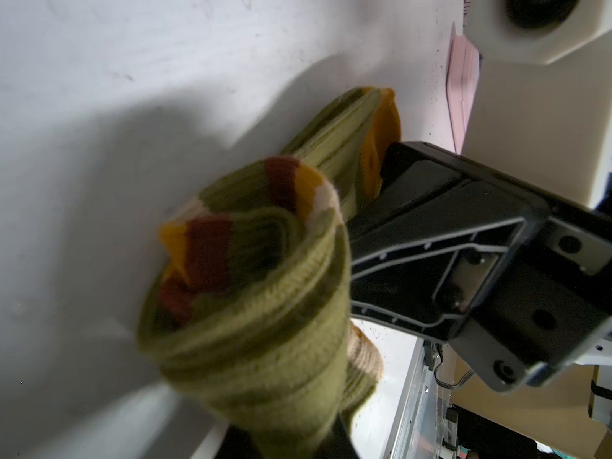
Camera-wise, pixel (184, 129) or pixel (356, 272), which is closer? pixel (184, 129)
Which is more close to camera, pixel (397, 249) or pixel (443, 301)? pixel (397, 249)
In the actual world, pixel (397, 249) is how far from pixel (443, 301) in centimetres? 4.1
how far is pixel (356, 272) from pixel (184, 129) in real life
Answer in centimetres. 6.9
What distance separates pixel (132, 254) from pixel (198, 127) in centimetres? 3.3
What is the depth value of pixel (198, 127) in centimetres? 6.4
